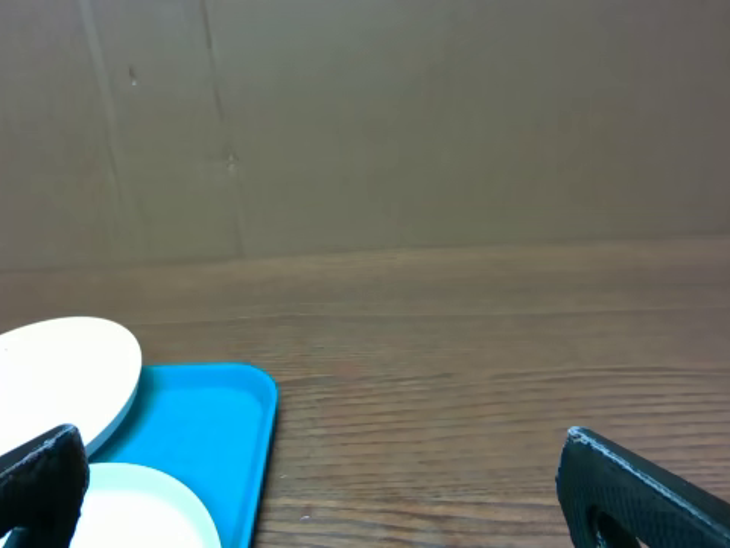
What forward distance along the approach axis separates the fingertips from the white plate at <47, 375>?
A) 0.14 metres
B) 0.07 metres
C) 0.28 metres

C)

Left or right: where is the white plate at <47, 375> relative to the jaws?
A) right
B) left

B)

Estimate how far the turquoise tray at <193, 433> sits to the left or right of the gripper tips.
A) right by 0.09 metres
B) left by 0.09 metres

B)

How far ahead along the tool axis is the turquoise tray at <193, 433> from the TCP?
A) 0.10 metres
B) 0.21 metres

B)

